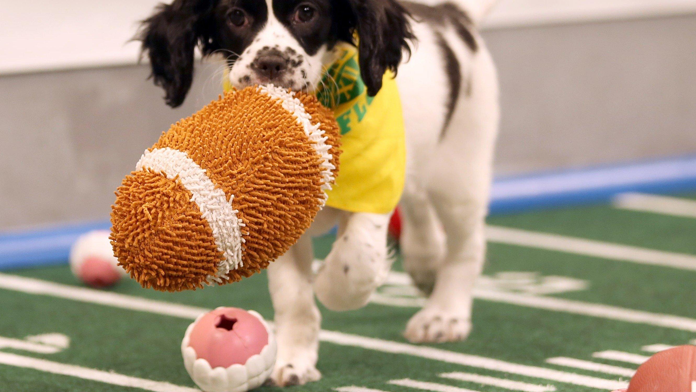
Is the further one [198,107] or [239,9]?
[198,107]

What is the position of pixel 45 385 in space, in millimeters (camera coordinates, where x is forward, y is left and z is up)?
(3030, 790, -495)

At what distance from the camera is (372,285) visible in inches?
112

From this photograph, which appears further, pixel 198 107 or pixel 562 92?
pixel 562 92

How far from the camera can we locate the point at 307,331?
3027 millimetres

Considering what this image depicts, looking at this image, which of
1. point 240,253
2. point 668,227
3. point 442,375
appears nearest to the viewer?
point 240,253

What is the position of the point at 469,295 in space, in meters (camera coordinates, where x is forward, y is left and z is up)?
(3.54, -0.37, -0.31)

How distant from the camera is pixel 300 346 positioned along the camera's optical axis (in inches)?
119

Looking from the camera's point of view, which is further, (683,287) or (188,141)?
(683,287)

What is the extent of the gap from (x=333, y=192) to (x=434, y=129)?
1.69ft

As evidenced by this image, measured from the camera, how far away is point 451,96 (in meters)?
3.26

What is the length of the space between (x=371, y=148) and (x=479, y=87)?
0.83 m

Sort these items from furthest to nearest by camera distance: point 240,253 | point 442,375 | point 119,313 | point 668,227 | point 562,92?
point 562,92
point 668,227
point 119,313
point 442,375
point 240,253

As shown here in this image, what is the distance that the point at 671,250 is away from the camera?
14.8 feet

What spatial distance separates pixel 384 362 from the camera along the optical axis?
3.18 metres

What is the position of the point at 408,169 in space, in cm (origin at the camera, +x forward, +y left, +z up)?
(320, -17, 7)

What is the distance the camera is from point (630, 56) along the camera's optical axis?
236 inches

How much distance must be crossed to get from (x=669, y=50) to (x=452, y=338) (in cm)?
321

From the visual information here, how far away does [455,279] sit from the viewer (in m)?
3.53

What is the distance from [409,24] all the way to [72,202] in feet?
9.09

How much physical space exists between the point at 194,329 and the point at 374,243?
1.62 ft

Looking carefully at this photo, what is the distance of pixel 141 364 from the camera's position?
3216mm

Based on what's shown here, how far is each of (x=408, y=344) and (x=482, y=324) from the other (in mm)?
328
